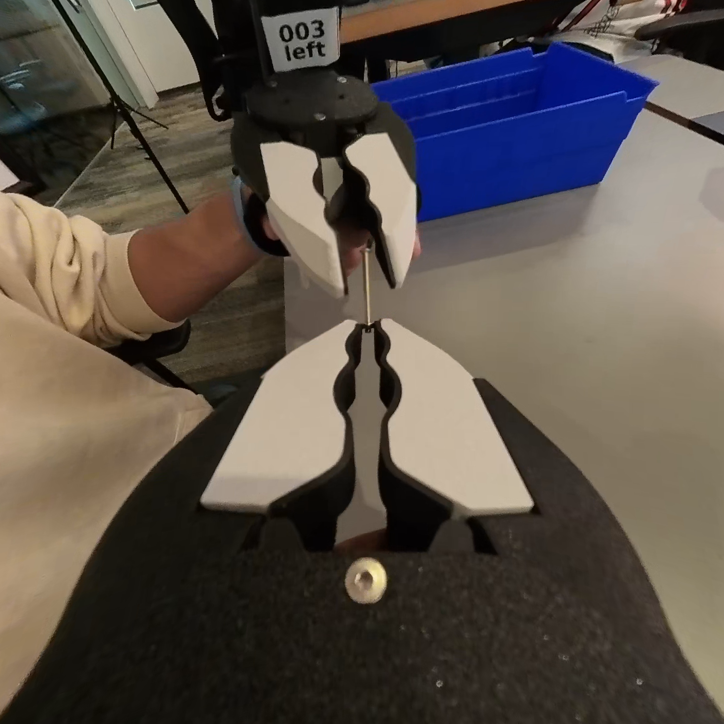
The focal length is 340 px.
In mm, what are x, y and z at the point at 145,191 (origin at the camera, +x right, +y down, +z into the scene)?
(-1585, -1258, 2456)

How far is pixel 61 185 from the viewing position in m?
2.790

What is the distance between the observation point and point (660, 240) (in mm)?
331

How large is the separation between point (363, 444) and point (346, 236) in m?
0.152

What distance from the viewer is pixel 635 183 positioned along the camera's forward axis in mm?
391

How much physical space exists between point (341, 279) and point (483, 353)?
19.1cm

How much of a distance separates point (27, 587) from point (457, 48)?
3.037ft

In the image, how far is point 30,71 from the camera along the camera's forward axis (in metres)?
3.067

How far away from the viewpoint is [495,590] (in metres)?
0.049

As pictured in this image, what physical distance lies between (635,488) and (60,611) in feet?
1.212

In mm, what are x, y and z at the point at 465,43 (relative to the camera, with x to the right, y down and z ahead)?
(198, -608, 610)

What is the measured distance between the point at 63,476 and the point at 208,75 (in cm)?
225.6

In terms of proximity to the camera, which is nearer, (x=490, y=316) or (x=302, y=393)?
(x=302, y=393)

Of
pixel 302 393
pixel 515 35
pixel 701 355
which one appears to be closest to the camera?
pixel 302 393

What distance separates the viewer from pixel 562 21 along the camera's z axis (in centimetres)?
90.5

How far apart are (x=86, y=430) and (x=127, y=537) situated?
288 mm

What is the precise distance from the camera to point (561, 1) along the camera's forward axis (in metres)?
0.578

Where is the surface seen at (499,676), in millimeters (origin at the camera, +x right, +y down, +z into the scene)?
(17, 38, 42)

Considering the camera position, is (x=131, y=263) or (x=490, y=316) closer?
(x=490, y=316)

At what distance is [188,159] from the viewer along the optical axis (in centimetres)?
269.4

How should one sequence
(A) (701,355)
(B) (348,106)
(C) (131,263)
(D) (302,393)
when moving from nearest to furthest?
(D) (302,393)
(B) (348,106)
(A) (701,355)
(C) (131,263)

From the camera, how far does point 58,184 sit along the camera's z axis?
2.803 metres
